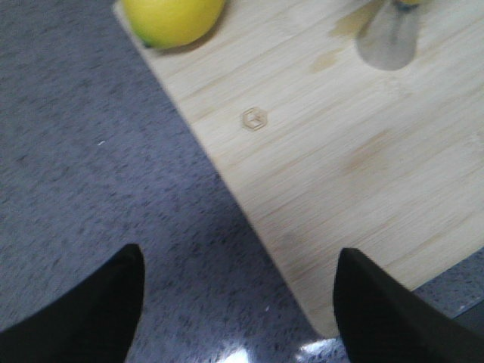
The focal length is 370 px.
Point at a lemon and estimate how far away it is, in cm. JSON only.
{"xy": [163, 23], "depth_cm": 23.0}
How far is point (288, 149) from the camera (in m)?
0.245
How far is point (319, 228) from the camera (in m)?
0.229
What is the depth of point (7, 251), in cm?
25.4
